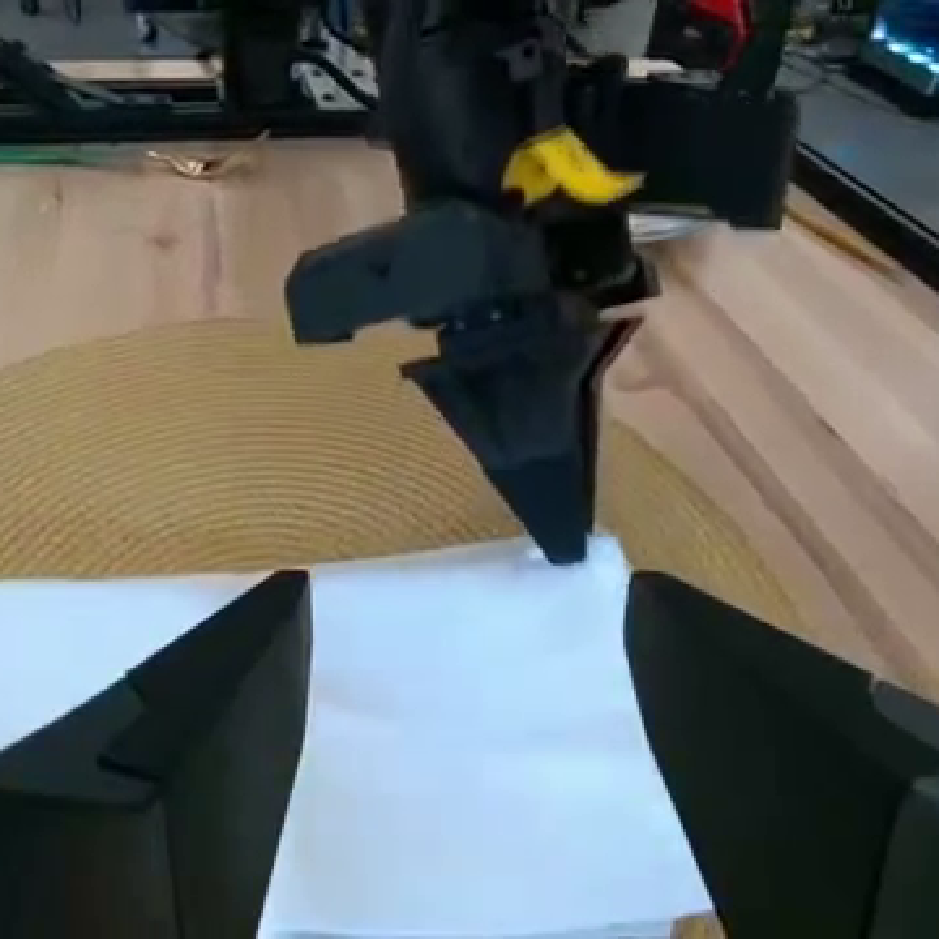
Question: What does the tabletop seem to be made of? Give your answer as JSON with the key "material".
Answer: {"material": "wood"}

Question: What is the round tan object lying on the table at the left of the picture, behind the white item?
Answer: It looks like a round woven placemat.

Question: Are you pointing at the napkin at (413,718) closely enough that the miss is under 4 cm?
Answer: No.

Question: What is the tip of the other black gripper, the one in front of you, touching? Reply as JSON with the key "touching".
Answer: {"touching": "white cloth"}

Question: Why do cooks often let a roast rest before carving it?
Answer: Resting helps the meat keep more of its juices when it is cut.

